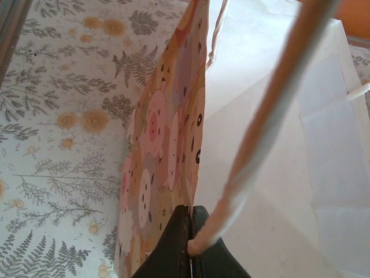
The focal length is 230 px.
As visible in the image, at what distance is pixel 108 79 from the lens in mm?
394

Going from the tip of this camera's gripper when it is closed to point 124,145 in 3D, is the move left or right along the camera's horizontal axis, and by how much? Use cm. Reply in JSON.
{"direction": "left", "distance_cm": 9.9}

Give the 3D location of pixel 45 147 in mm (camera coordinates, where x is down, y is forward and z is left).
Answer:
(14, 336, 210)

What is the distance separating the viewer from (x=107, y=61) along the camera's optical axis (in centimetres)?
40.4

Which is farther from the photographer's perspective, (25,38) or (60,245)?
(25,38)

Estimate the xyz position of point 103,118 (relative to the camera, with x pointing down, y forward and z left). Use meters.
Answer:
(-0.032, 0.370, 0.134)

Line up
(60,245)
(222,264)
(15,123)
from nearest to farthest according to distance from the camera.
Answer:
(222,264)
(60,245)
(15,123)

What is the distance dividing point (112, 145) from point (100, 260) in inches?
6.53

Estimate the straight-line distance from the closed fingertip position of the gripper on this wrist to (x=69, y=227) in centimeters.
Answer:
28.7

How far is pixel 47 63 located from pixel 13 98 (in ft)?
0.261

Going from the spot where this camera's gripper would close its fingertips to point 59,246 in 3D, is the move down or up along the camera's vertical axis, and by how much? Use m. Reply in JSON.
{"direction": "down", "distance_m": 0.114}

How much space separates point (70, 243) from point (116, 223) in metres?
0.064

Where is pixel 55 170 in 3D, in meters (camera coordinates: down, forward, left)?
(0.047, 0.330, 0.191)

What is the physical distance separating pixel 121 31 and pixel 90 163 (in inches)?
10.17

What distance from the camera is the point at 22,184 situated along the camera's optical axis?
0.314 meters

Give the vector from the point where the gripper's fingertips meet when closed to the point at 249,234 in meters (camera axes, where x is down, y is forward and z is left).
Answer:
(0.064, 0.131, -0.063)

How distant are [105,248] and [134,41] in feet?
1.178

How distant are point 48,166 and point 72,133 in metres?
0.061

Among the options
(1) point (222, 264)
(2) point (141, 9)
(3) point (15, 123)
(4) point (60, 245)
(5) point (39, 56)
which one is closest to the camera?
(1) point (222, 264)

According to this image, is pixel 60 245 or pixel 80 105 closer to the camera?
pixel 60 245

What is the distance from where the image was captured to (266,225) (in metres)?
0.232

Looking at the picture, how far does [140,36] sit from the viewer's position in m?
0.437

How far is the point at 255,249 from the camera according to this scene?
0.223 metres

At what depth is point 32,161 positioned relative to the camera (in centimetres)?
32.6

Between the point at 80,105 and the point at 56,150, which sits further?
the point at 80,105

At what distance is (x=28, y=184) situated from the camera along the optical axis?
316 mm

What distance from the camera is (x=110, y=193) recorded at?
1.111 ft
